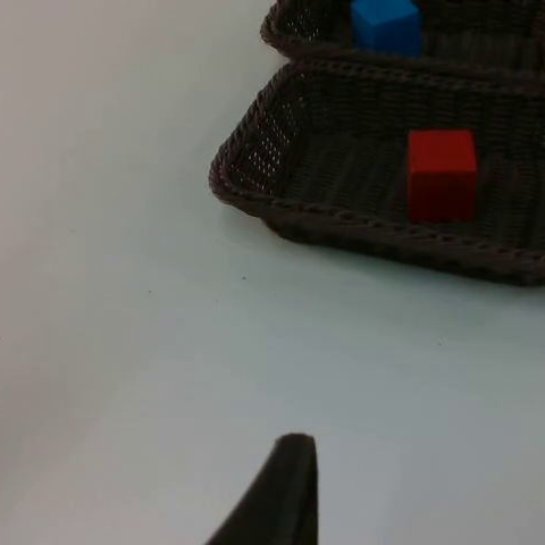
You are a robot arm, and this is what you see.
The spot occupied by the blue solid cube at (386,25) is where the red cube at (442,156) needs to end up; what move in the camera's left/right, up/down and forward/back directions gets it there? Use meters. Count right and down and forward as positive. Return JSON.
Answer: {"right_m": -0.033, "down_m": -0.142, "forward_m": 0.120}
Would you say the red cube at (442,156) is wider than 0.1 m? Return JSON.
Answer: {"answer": false}
